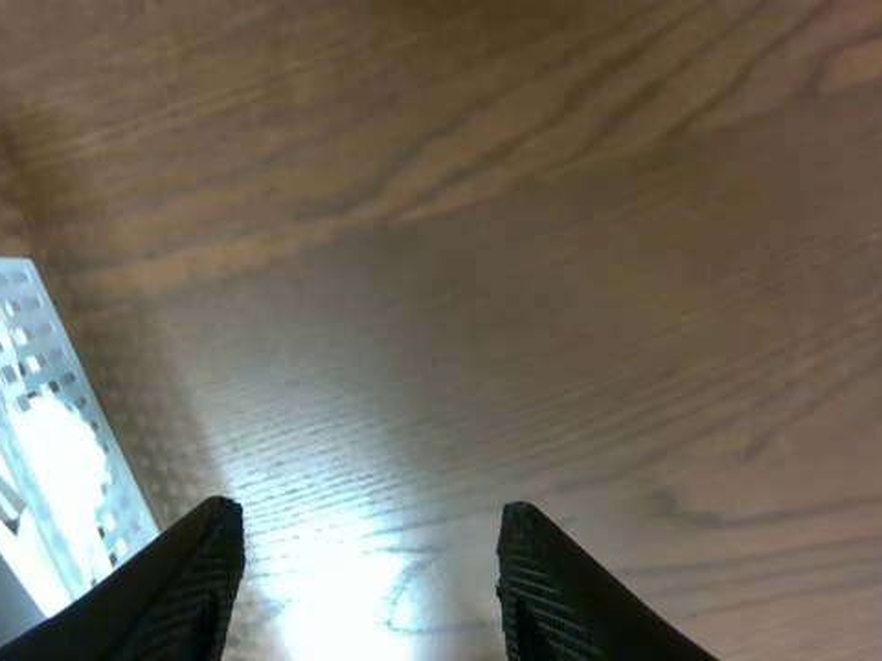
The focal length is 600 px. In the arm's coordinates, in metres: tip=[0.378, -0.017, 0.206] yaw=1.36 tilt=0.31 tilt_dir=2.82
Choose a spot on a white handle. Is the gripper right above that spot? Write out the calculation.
White handle: at (39, 579)
Spot straight below the gripper: (356, 344)
Gap right in the image: about -0.171 m
Gap up in the image: about -0.128 m
Image right, in the arm's axes = (cos(yaw), sin(yaw)) = (cos(1.36), sin(1.36)) = (0.209, 0.978)
Image up, in the arm's axes = (-sin(yaw), cos(yaw)) = (-0.978, 0.209)
Move = gap right * image right + gap up * image up = -0.171 * (0.209, 0.978) + (-0.128) * (-0.978, 0.209) = (0.089, -0.194) m
Target = tip + move = (0.378, -0.017) + (0.089, -0.194) = (0.467, -0.211) m
Length of the move = sqrt(0.089^2 + (-0.194)^2) = 0.213 m
Lined up (within 0.02 m)? 0.213 >= 0.02, so no
